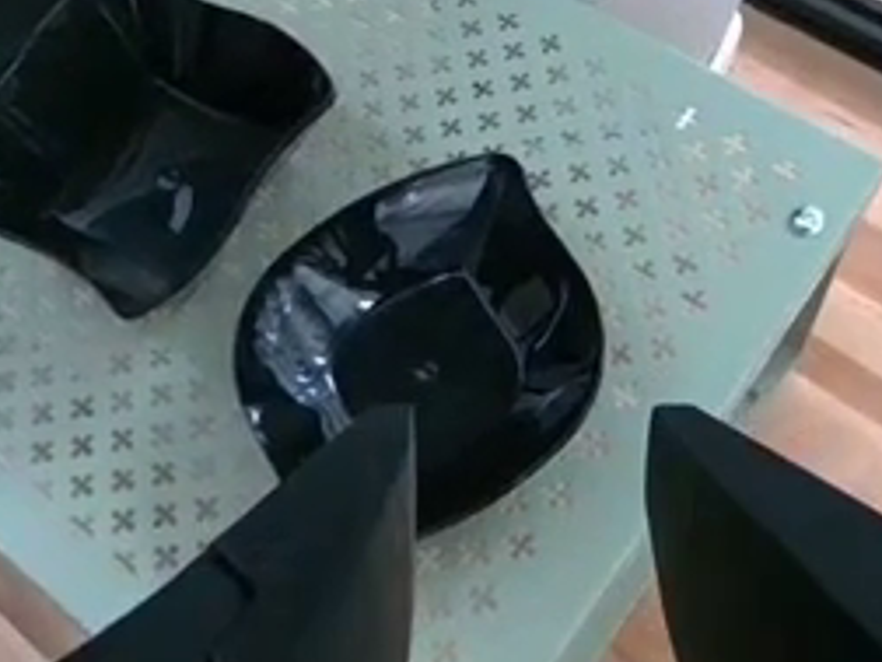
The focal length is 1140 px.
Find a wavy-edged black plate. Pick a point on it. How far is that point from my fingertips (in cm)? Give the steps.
Where the fingertips would meet: pixel (546, 444), depth ≈ 10.9 cm
Wavy-edged black plate: pixel (421, 309), depth ≈ 28.4 cm
Ahead = object depth - fingertip depth = 28.4 - 10.9 = 17.5 cm
Right of the fingertips ≈ -1.4 cm
Down from the fingertips ≈ -0.4 cm
Straight-line distance = √(ahead² + right² + down²) = √(17.5² + (-1.4)² + (-0.4)²) = 17.6 cm
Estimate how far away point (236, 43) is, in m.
0.323
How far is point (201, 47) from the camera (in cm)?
33.2
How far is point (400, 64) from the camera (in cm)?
35.0
